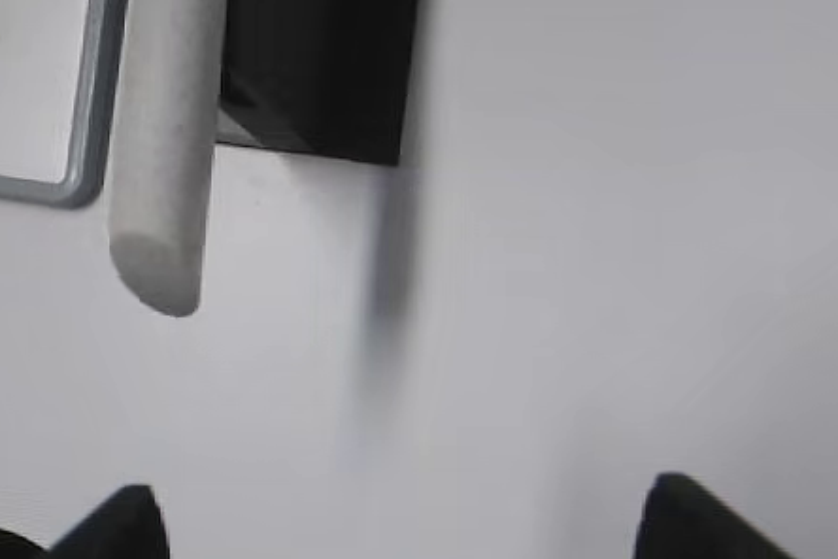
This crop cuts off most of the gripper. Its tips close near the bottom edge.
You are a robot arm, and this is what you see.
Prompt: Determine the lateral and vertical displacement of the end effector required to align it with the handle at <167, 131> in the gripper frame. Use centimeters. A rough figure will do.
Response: 5 to the left, then 3 up

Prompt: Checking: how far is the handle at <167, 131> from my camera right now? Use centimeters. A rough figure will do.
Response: 21

